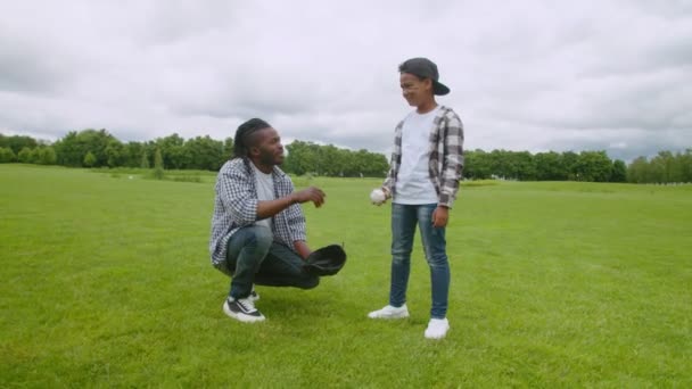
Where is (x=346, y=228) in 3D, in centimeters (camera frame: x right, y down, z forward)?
(2, 103, 1388)

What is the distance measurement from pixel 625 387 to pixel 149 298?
4.78 m

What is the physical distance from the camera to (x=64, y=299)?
5090 millimetres

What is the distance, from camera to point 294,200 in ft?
13.7

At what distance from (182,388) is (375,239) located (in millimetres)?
8543

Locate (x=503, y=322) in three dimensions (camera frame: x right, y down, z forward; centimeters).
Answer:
(169, 138, 486)

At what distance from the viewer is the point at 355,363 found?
363 cm

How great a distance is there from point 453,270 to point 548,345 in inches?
138

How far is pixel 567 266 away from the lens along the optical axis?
27.7 feet

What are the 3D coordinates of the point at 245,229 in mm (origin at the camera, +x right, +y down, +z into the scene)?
(-994, 342, 4465)

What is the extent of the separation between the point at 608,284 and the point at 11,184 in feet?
93.1

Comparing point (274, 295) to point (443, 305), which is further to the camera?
point (274, 295)

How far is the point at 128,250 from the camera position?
27.2ft

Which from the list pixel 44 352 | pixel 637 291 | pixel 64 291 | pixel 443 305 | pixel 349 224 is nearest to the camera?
pixel 44 352

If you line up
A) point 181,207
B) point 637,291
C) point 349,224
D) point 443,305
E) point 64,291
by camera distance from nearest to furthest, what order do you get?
point 443,305, point 64,291, point 637,291, point 349,224, point 181,207

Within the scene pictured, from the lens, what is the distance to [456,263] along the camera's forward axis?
27.3ft

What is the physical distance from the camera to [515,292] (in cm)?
625

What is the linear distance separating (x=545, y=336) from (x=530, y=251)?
6020mm

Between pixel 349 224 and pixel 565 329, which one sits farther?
pixel 349 224

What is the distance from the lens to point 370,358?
12.3ft

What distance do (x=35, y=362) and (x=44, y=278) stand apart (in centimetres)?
311

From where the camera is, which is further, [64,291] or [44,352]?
[64,291]

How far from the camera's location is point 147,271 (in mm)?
6691
